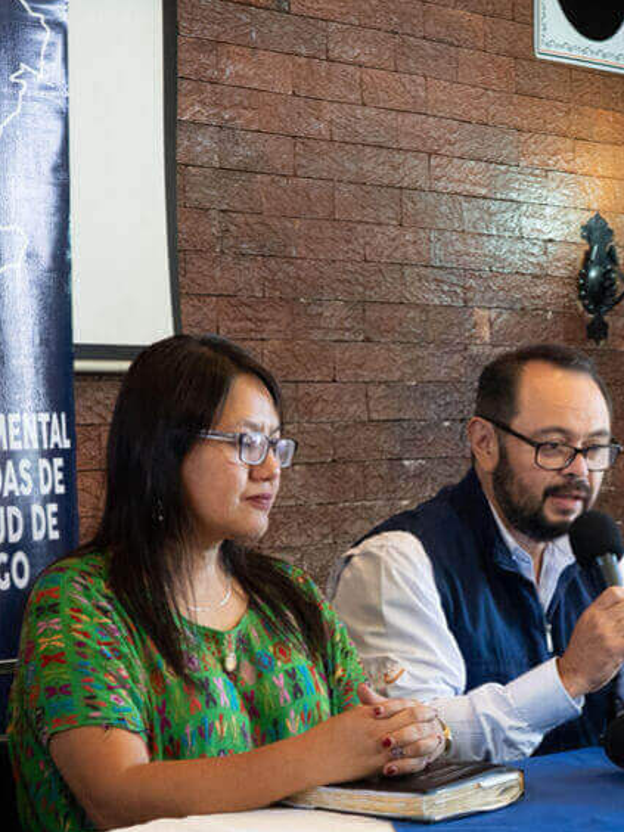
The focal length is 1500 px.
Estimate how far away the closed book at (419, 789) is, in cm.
167.4
